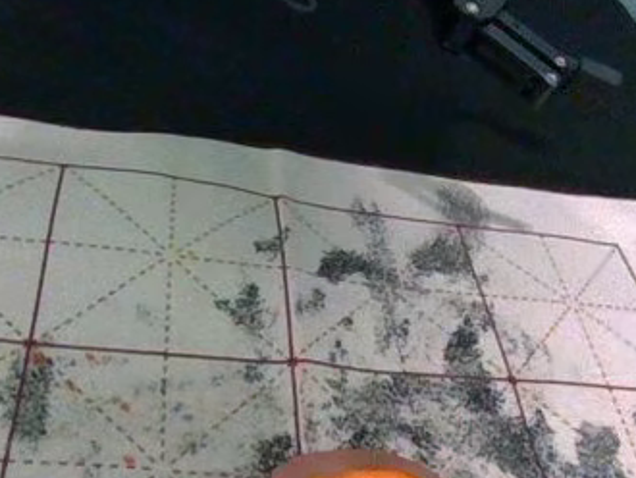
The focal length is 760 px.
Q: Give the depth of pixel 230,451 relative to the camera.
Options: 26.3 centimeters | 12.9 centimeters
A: 26.3 centimeters
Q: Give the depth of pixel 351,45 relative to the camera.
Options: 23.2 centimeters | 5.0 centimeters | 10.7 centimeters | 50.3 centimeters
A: 50.3 centimeters
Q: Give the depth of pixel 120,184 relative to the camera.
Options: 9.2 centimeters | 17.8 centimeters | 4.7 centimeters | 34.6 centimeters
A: 34.6 centimeters
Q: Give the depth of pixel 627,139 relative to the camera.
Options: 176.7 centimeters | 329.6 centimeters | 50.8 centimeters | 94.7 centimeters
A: 50.8 centimeters
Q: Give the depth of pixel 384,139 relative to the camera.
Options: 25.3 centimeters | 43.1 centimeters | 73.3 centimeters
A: 43.1 centimeters
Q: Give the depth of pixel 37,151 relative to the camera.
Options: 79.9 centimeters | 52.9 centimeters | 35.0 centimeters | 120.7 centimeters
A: 35.0 centimeters
